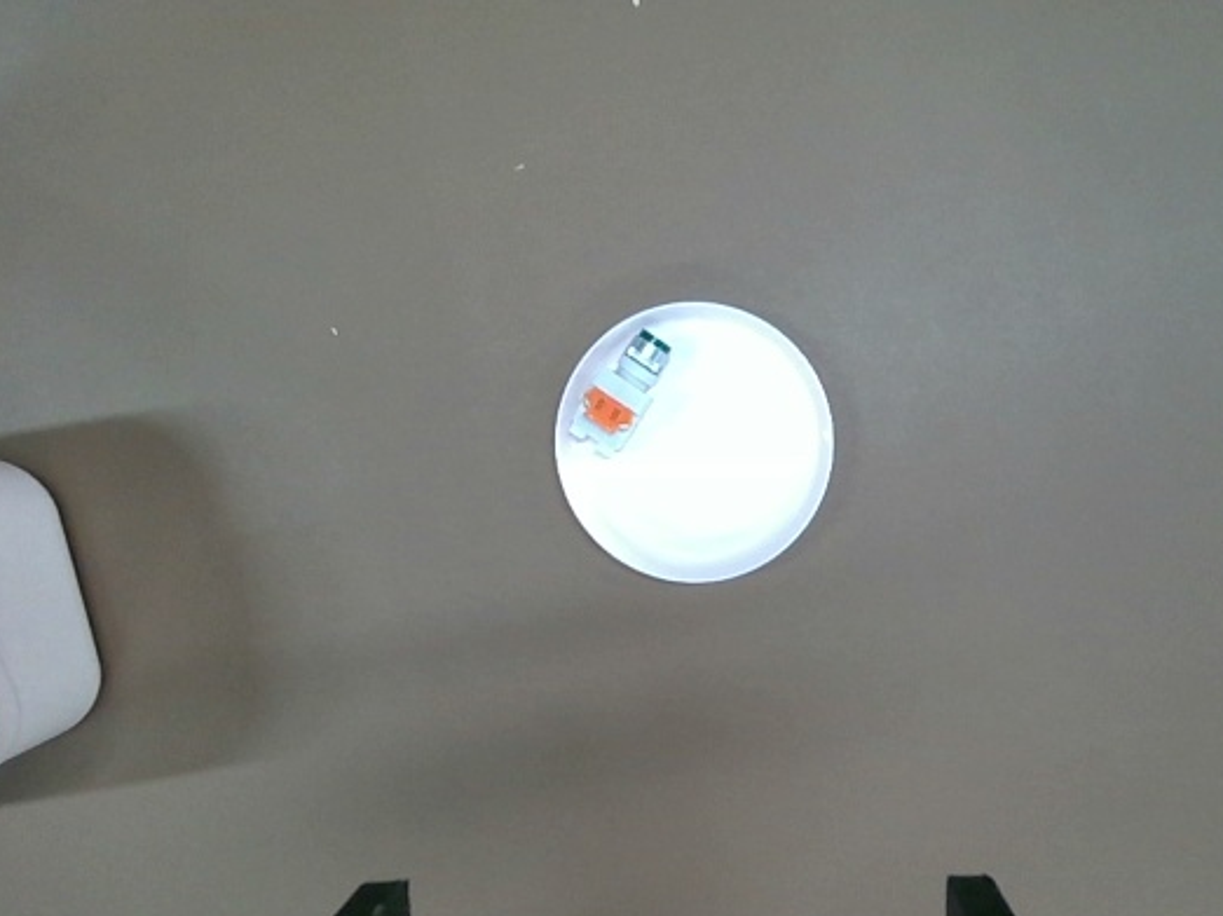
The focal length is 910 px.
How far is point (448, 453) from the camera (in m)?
0.62
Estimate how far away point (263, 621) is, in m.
0.64
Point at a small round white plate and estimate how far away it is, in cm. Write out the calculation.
Location: (715, 486)
Edge pixels: (595, 343), (792, 540)
Span in the image = √((792 - 595)² + (540 - 343)²) = 279 px
True span ≈ 18.4 cm
Distance = focal length × true span / span in the image = 910 × 18.4 / 279 = 60.0 cm
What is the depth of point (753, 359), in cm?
60.4
